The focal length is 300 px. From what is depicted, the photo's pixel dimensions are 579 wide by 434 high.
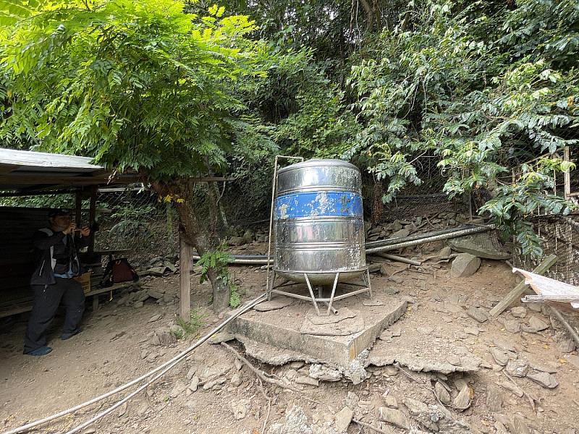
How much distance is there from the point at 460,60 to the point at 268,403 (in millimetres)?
4941

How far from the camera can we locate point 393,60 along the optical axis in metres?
5.07

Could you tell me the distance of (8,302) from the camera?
4762mm

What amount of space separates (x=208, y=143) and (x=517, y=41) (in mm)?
4822

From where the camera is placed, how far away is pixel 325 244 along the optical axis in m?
3.79

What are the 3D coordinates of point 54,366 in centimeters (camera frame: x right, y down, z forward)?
(-301, 192, 380)

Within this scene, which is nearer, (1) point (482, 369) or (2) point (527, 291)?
(1) point (482, 369)

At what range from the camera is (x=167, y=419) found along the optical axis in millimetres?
2906

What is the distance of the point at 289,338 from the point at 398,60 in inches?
180

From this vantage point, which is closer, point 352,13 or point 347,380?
point 347,380

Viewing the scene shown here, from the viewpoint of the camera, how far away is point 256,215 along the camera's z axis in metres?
9.20

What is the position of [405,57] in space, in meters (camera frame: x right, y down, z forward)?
(1.69, -2.33, 4.33)

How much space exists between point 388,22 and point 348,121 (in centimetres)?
333

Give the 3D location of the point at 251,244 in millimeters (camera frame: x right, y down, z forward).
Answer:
(-1050, 770, 8195)

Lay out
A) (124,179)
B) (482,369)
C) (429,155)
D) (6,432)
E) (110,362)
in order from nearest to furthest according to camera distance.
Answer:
(6,432)
(482,369)
(110,362)
(124,179)
(429,155)

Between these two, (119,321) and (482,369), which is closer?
(482,369)

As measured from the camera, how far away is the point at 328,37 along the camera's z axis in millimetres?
7406

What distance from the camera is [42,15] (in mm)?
2152

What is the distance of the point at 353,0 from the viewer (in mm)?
6594

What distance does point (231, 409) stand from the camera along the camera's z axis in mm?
2996

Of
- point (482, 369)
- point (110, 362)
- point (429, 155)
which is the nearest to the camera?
point (482, 369)

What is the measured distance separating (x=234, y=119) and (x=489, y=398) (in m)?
4.67

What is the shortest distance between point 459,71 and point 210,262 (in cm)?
443
